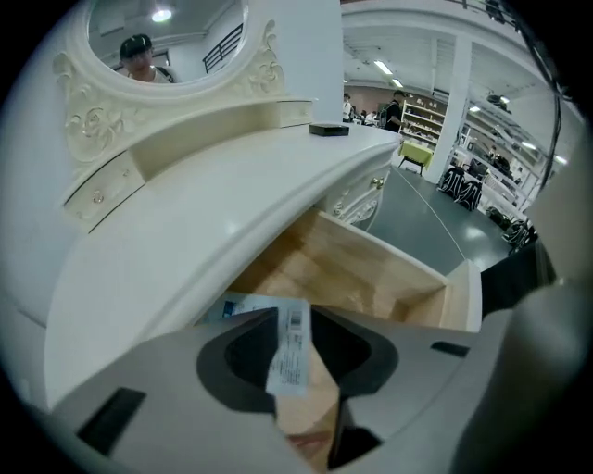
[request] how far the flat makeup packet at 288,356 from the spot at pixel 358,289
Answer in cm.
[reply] 12.7
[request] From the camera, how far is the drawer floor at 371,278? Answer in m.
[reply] 0.174
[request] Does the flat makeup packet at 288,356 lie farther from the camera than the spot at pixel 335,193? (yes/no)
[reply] no
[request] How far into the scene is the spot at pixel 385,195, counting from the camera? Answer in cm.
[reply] 132.4
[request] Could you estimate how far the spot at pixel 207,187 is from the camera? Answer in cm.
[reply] 13.0
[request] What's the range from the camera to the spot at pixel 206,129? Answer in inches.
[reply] 11.3
